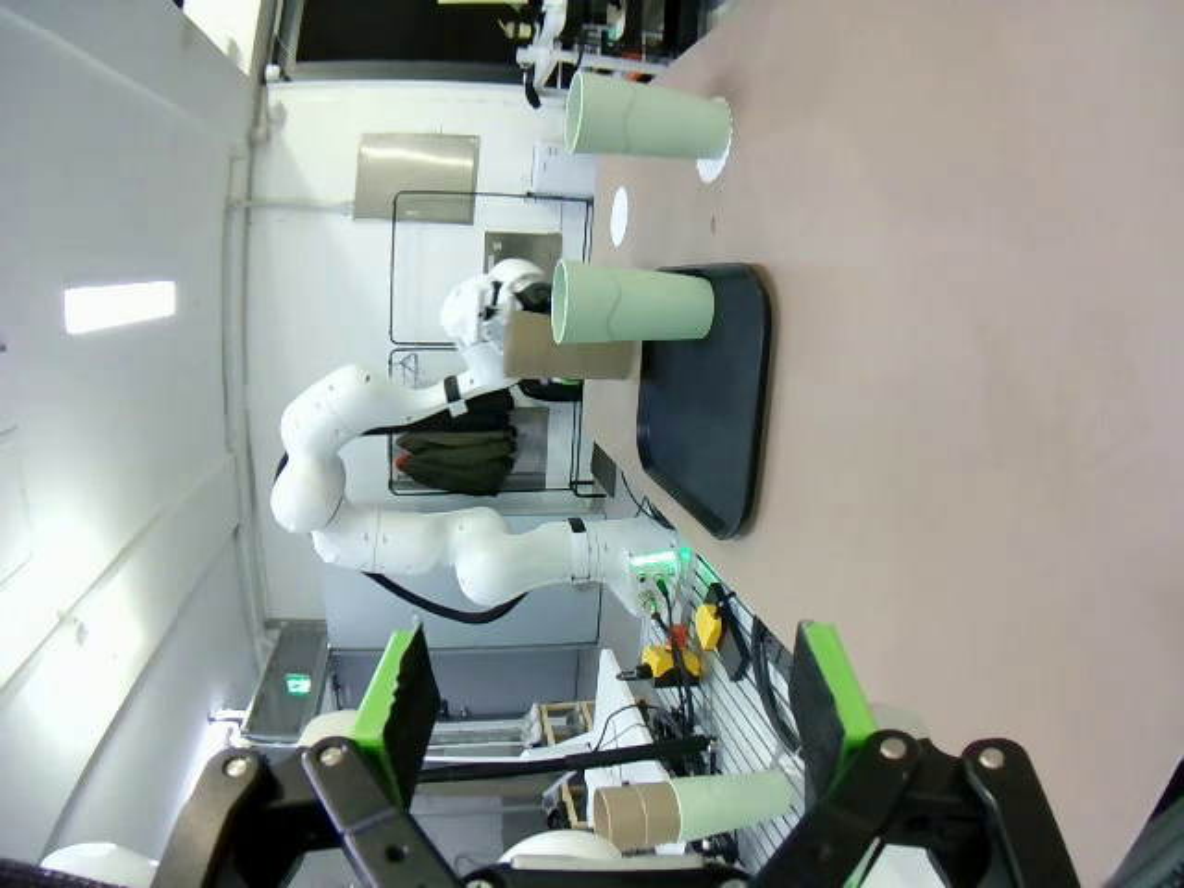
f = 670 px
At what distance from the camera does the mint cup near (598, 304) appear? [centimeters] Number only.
63.2

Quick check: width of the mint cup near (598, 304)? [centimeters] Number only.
6.9

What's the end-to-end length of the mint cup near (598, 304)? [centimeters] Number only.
16.8

